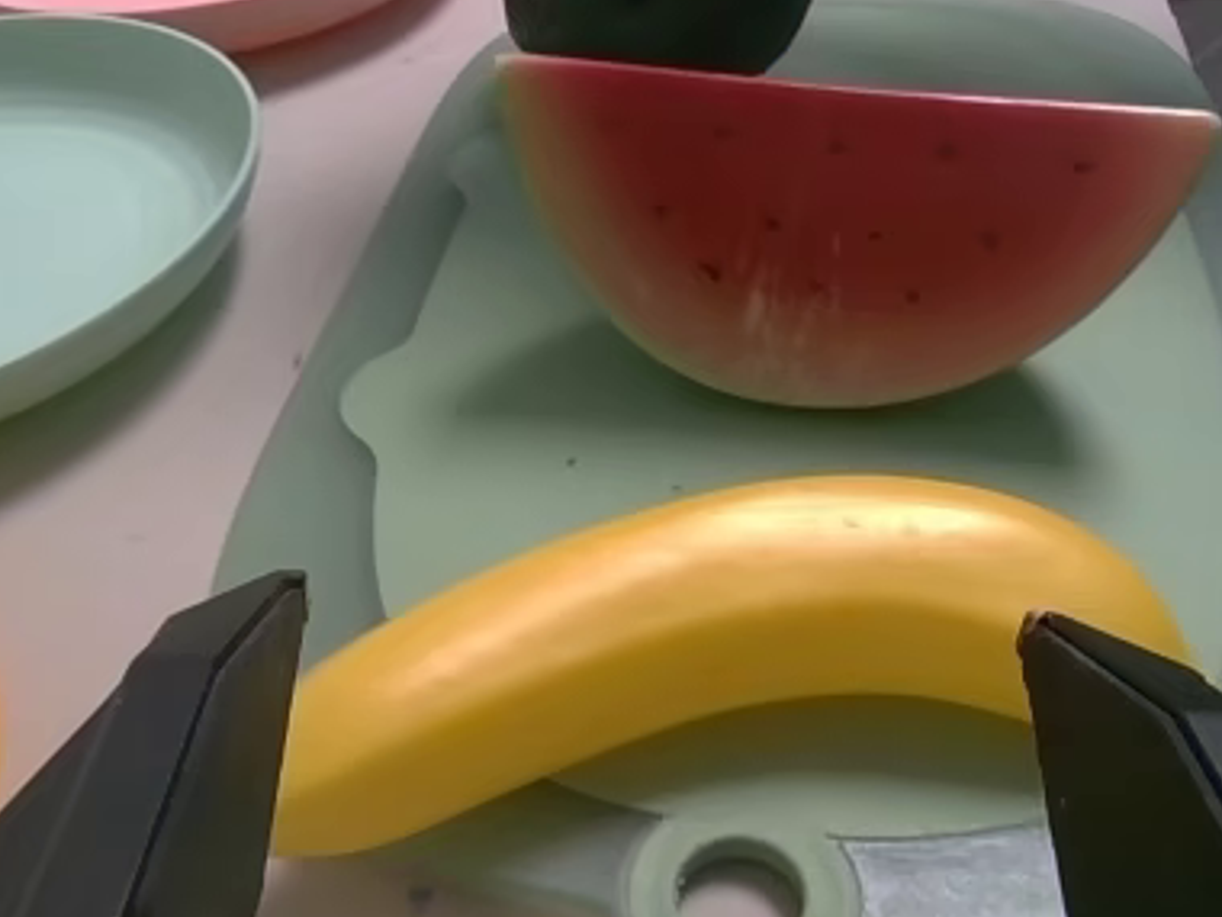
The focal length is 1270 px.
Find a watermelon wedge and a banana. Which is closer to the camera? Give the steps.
Watermelon wedge: at (799, 242), depth ≈ 24.2 cm
Banana: at (828, 583), depth ≈ 19.6 cm
Comparison: 19.6 < 24.2
Answer: banana
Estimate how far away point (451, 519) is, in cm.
25.6
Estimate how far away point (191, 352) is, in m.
0.30
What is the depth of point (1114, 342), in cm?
27.7
